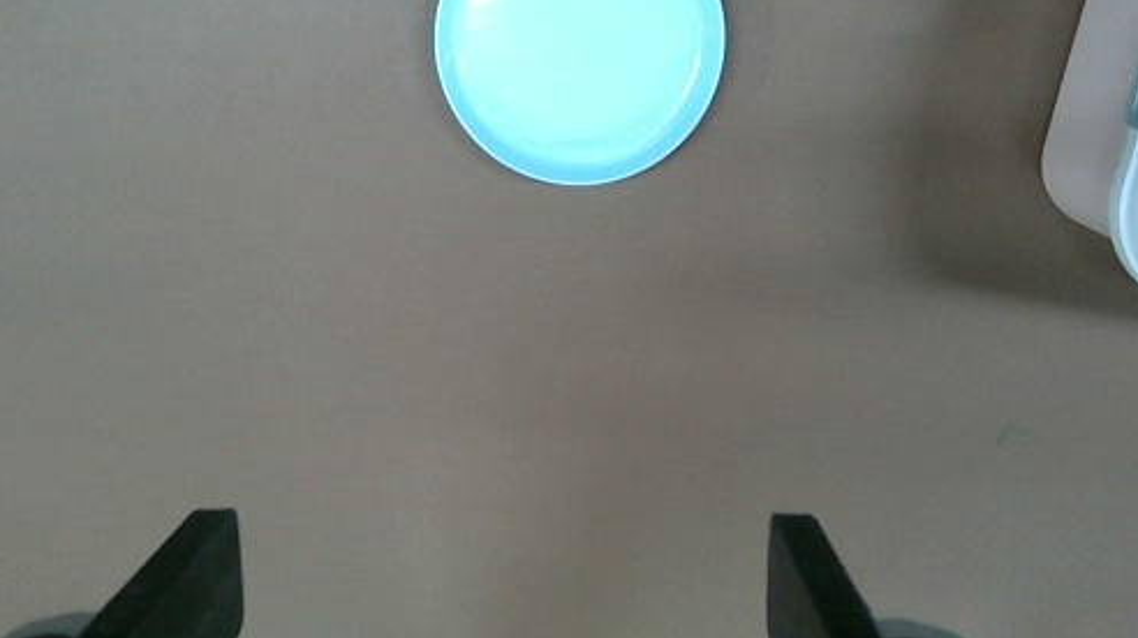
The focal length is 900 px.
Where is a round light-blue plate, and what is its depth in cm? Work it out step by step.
Pixel: (581, 35)
Endpoints: (436, 38), (725, 38)
Apparent size = 725 - 436 = 289 px
True size ≈ 18.6 cm
Distance from the camera = focal length * true size / apparent size = 900 * 18.6 / 289 = 57.9 cm
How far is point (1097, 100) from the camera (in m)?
0.515
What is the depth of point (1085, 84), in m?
0.534
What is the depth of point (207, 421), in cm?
65.8
